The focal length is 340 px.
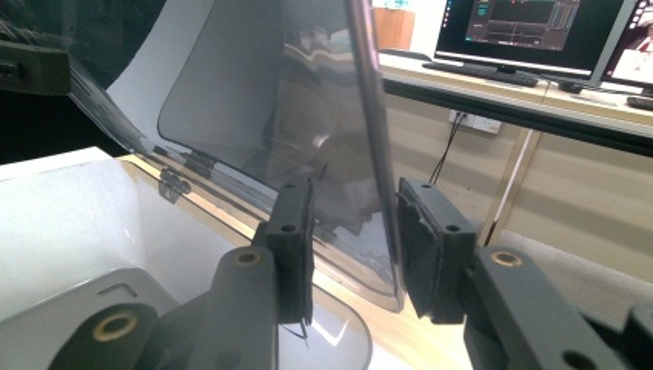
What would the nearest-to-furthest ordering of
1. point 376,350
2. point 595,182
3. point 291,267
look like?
point 291,267, point 376,350, point 595,182

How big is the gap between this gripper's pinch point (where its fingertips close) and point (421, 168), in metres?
1.289

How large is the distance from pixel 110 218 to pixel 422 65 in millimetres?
1396

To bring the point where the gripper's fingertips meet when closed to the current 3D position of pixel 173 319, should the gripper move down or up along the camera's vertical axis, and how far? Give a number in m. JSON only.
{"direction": "down", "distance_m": 0.017}

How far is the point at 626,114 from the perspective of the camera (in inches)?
36.97

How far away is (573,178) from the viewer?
42.56 inches

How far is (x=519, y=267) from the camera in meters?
0.066

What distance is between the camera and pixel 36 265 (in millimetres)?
229

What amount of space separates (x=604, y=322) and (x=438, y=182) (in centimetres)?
132.6

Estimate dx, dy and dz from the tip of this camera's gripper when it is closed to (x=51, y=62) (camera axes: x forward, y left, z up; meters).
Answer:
(0.060, 0.152, 0.070)

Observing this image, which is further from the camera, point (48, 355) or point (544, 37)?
point (544, 37)

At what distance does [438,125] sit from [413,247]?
4.112 feet

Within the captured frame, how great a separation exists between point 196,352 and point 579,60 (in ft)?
5.219

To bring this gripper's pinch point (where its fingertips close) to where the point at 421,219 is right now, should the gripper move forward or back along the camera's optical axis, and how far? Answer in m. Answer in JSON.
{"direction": "back", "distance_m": 0.031}

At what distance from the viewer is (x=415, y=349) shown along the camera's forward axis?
0.859 feet

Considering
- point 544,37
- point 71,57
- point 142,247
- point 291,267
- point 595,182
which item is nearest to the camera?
point 291,267

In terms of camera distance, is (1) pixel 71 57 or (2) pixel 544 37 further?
(2) pixel 544 37

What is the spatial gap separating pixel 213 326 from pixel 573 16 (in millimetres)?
1597

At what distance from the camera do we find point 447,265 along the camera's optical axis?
7.3 centimetres

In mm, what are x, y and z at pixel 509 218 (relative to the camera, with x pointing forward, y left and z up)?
(1243, -683, -127)

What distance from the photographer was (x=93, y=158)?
45.7 centimetres

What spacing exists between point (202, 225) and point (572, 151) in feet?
4.010

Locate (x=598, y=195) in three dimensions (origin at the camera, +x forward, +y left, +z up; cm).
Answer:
(105.8, -86.8, -3.4)

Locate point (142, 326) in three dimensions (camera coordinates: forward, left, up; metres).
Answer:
(0.054, 0.030, -0.023)

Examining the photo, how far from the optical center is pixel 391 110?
1.342 m

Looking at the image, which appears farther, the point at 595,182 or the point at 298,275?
the point at 595,182

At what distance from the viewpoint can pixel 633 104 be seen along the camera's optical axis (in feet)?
3.476
